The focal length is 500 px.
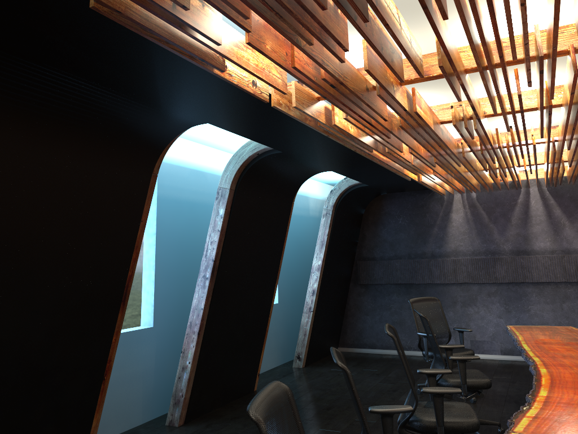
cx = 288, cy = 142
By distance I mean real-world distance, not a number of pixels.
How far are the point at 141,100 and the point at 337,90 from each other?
156 cm

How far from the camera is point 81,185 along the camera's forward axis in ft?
13.2

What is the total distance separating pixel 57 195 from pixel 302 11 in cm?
257

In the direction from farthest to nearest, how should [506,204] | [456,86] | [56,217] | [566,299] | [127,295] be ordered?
[506,204] → [566,299] → [127,295] → [56,217] → [456,86]

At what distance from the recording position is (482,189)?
30.5ft

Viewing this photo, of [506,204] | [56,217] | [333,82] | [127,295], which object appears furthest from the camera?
[506,204]

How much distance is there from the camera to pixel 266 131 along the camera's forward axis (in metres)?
4.87

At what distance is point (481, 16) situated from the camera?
104 inches

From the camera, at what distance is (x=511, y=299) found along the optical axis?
28.6 feet

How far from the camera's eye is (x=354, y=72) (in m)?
3.49

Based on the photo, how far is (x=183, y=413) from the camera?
5.67m

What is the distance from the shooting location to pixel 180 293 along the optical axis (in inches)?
262

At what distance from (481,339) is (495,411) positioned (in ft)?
10.5

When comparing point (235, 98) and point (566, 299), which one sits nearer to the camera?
point (235, 98)

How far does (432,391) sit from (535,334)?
10.2 ft

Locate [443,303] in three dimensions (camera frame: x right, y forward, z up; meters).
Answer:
(2.88, 9.21, -2.98)

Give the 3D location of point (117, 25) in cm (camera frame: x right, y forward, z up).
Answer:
(-92, 266, 63)

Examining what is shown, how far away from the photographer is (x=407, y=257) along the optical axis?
9671 mm

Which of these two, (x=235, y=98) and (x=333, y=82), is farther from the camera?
(x=235, y=98)

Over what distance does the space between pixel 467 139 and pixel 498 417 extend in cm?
322

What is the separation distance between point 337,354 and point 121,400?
3437 mm

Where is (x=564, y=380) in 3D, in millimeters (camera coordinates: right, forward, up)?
(2141, 3851, -1845)

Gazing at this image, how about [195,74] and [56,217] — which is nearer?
[195,74]
